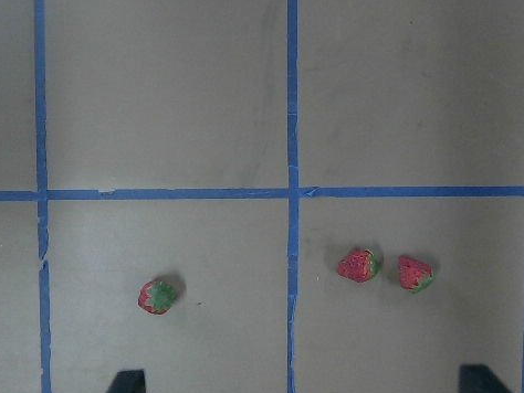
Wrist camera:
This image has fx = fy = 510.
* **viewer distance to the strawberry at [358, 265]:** 48.1 cm
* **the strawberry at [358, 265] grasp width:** 3.4 cm
